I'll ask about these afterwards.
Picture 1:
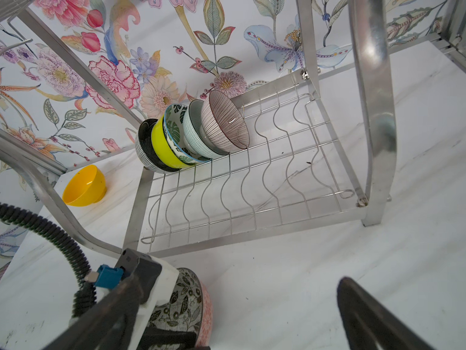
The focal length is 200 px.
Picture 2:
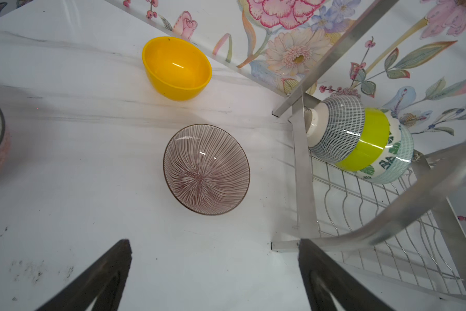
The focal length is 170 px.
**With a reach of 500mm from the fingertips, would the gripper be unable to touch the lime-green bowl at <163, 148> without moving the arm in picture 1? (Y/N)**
N.

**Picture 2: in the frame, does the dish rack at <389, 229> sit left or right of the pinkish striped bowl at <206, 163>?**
Right.

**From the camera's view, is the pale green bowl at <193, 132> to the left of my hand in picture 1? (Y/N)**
Y.

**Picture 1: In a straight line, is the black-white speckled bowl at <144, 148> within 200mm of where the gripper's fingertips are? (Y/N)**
N.

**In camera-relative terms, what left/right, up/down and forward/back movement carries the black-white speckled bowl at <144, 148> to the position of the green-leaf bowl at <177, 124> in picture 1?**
50mm right, then 47mm up, then 31mm forward.

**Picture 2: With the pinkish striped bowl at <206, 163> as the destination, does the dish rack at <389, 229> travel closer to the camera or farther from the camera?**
Farther.

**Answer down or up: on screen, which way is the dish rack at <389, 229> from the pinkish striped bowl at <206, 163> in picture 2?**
Down.

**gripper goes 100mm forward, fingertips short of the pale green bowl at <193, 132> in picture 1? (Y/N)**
Y.

